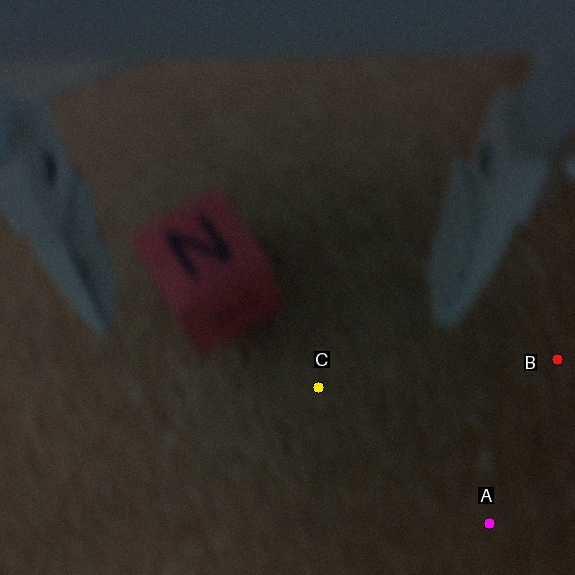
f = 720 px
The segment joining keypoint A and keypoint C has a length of 0.068 meters.
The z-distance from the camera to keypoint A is 0.219 meters.
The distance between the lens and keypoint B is 0.242 meters.
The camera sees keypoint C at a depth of 0.244 meters.
